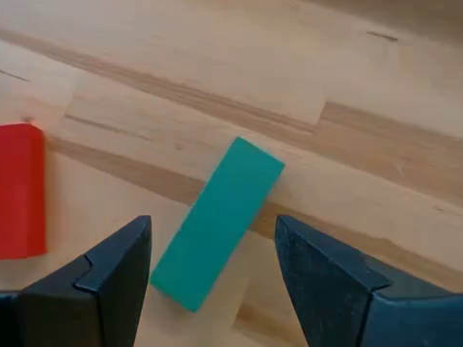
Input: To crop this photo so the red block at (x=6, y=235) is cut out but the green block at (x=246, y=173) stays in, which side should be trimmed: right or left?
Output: left
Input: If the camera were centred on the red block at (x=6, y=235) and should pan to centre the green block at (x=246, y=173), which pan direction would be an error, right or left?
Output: left
